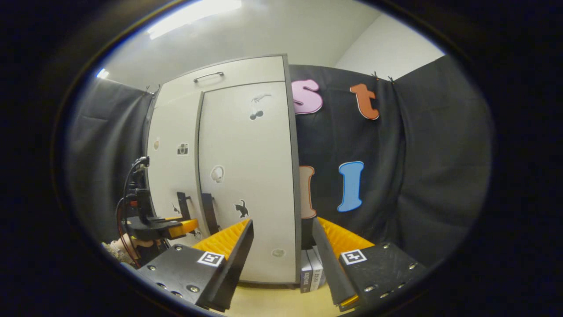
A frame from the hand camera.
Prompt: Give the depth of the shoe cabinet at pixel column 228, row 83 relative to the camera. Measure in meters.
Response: It's about 0.340 m away.

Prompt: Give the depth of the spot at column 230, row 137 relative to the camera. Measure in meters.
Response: It's about 0.331 m away.

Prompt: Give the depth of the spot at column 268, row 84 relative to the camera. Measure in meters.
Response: It's about 0.338 m away.

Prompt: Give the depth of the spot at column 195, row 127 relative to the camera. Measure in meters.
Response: It's about 0.312 m away.

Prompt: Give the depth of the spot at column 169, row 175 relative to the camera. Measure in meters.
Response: It's about 0.298 m away.

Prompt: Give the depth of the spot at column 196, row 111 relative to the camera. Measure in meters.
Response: It's about 0.312 m away.

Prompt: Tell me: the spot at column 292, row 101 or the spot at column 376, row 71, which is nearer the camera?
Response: the spot at column 292, row 101

